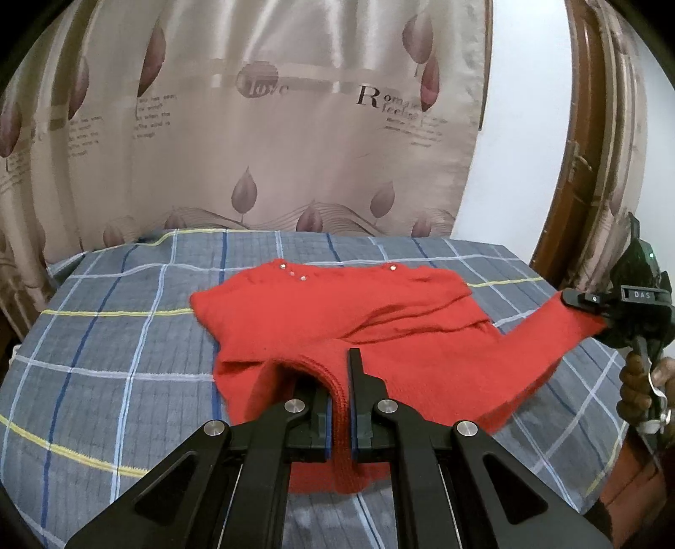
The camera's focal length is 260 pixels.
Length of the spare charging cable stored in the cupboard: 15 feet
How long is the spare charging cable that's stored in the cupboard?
The spare charging cable is 15 feet long.
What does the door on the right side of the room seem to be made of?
It seems to be made of brown wood.
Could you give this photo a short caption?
Two grippers handle a piece of clothing laid out on a checked bedspread.
How far is the spot at <508, 390> from me, looking through this camera? I need it in millimeters. Roughly is fine.
Approx. 140mm.
How far off is the small red knit sweater @ <337, 312> from whoever took this picture? I need it in millimeters. Roughly is fine.
Approx. 322mm.
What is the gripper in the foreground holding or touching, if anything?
Part of the red garment
